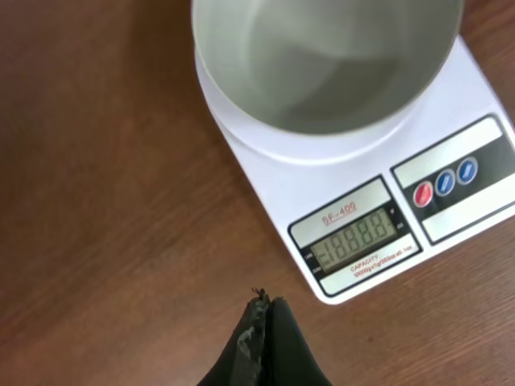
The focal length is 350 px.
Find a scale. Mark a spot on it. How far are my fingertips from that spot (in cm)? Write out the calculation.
Where the fingertips would meet: pixel (271, 316), depth: about 9.5 cm
Scale: pixel (378, 194), depth: about 21.5 cm
Forward = object depth - fingertip depth = 21.5 - 9.5 = 12.0 cm
Right of the fingertips: about 6.4 cm
Down from the fingertips: about -3.3 cm
Distance = sqrt(forward^2 + right^2 + down^2) = sqrt(12.0^2 + 6.4^2 + (-3.3)^2) = 14.0 cm
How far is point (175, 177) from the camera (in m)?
0.26
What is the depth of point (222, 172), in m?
0.25
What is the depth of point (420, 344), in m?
0.23
